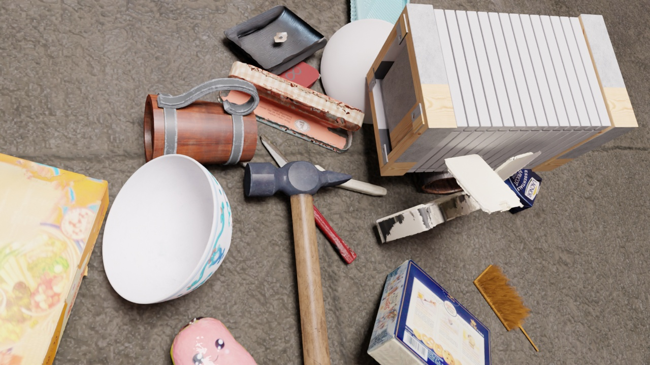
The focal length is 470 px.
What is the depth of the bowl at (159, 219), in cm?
47.0
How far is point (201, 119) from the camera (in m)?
0.472
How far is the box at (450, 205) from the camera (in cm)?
56.7
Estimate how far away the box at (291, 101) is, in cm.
60.0
